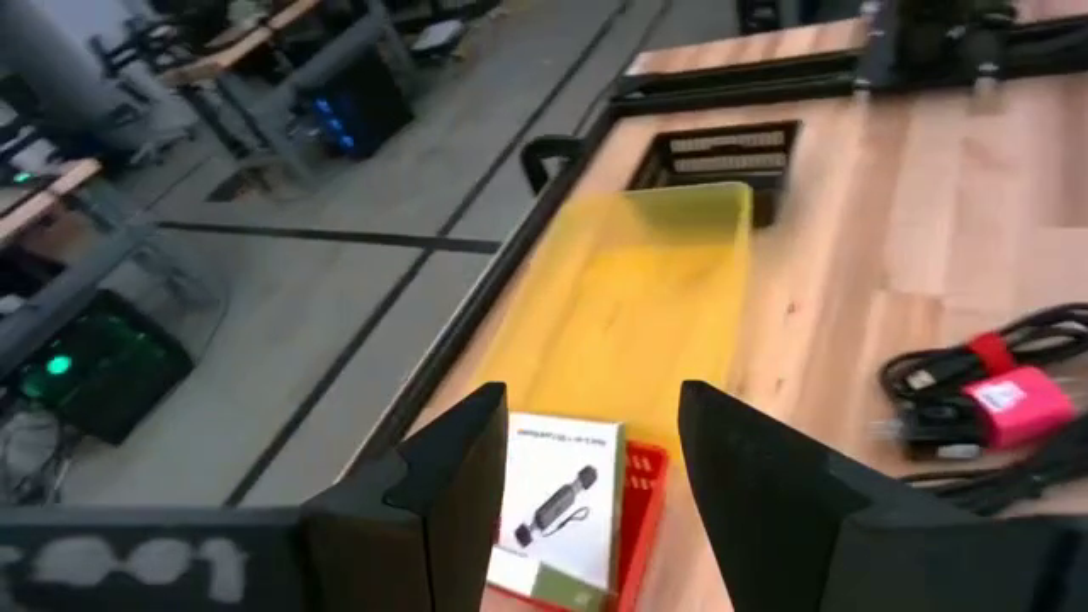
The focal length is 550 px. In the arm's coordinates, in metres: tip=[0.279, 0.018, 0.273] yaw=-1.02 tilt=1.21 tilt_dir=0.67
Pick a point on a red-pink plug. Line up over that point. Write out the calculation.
Red-pink plug: at (1025, 405)
Going straight down, the gripper lands: below the picture
Error right in the picture ≈ 0.198 m
Error up in the picture ≈ 0.127 m
Picture right, in the arm's axes = (cos(yaw), sin(yaw)) = (cos(-1.02), sin(-1.02)) = (0.523, -0.852)
Picture up, in the arm's axes = (-sin(yaw), cos(yaw)) = (0.852, 0.523)
Move = error right · picture right + error up · picture up = 0.198 · (0.523, -0.852) + 0.127 · (0.852, 0.523) = (0.212, -0.102) m
New position = tip + move = (0.279, 0.018) + (0.212, -0.102) = (0.491, -0.084) m
Length of the move = √(0.212² + (-0.102)²) = 0.235 m
Lined up to begin with (within 0.02 m)? 0.235 ≥ 0.02, so no
